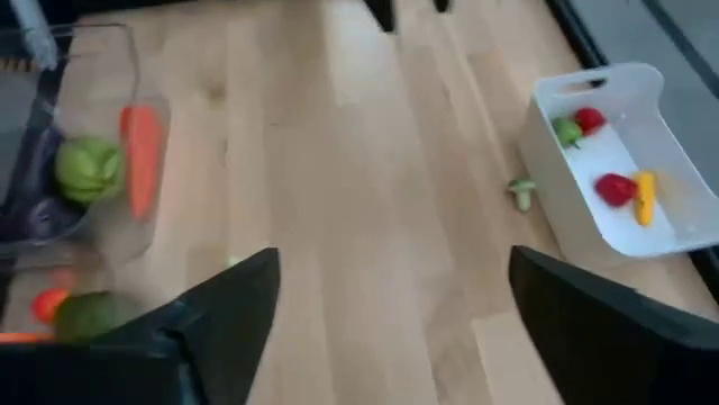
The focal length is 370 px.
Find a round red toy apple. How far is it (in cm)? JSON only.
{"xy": [590, 119], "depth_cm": 42.4}
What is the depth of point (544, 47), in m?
0.512
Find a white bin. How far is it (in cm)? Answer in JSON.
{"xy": [602, 240], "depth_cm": 31.4}
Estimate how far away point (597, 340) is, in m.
0.073
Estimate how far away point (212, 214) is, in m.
0.417
